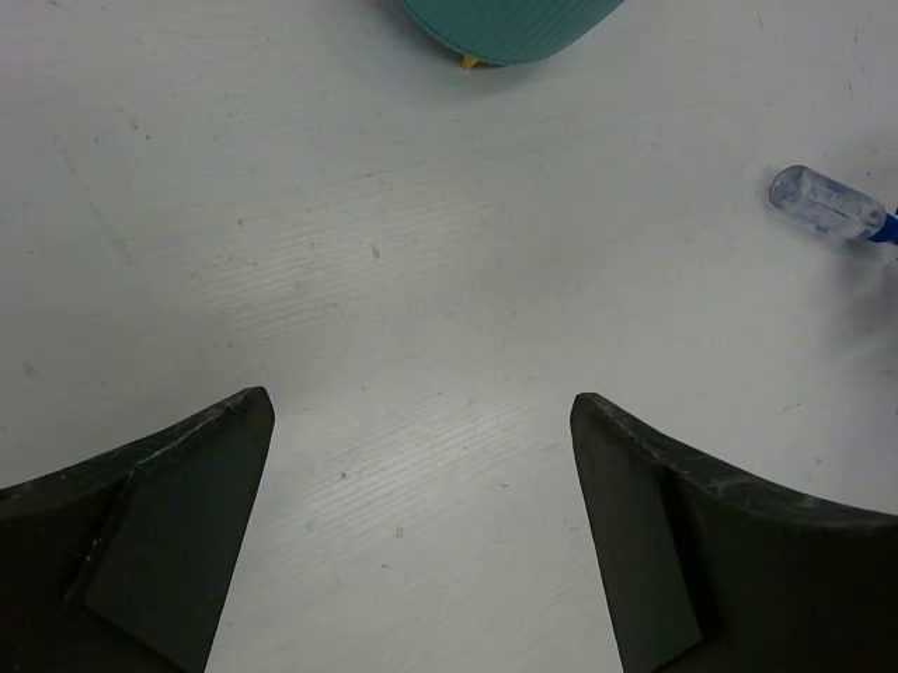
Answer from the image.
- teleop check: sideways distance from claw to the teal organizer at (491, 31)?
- 3.0 centimeters to the right
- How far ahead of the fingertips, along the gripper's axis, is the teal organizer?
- 20.6 centimeters
